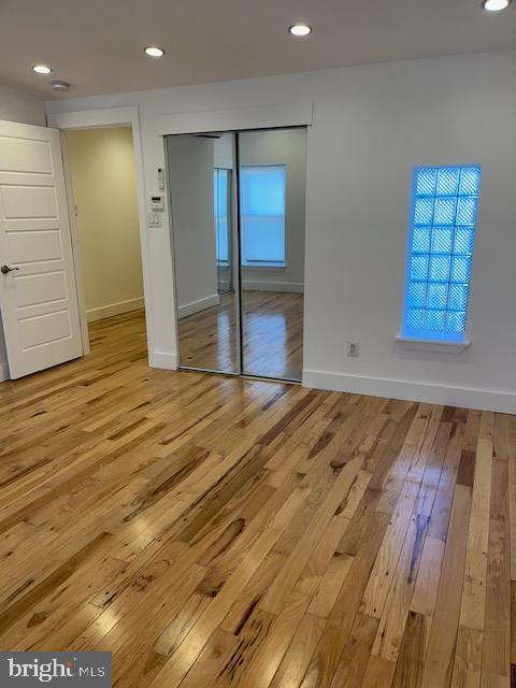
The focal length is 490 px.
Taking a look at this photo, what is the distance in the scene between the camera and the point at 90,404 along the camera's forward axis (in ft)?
12.4

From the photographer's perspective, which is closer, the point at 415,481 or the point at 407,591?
the point at 407,591

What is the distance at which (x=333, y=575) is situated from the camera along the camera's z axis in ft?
6.52

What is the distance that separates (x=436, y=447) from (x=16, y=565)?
7.78 feet

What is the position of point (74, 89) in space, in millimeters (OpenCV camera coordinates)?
(-1500, -2080, 3996)

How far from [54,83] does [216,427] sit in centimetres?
294

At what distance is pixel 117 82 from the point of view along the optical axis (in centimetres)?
378

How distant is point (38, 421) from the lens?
11.4 feet

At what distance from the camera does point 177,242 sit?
4.36 m

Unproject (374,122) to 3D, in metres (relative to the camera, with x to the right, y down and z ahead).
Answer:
(0.82, -1.57, 3.45)

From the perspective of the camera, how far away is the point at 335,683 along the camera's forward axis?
5.01 feet

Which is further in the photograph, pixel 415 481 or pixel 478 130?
pixel 478 130

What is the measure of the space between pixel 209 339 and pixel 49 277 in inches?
61.7

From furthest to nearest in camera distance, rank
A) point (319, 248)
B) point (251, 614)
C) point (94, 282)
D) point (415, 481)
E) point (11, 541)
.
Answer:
point (94, 282)
point (319, 248)
point (415, 481)
point (11, 541)
point (251, 614)

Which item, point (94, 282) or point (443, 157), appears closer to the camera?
point (443, 157)

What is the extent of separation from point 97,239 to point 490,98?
494 centimetres

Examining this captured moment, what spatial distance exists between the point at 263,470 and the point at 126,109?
3.22 metres

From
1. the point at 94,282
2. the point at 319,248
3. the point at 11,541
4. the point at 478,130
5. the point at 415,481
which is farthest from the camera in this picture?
the point at 94,282

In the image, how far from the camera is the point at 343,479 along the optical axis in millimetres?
2693

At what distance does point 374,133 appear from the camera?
11.4 ft

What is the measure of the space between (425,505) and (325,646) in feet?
3.38

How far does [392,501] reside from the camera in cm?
249

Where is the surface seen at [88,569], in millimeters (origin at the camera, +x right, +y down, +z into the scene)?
(-703, 935, 2027)
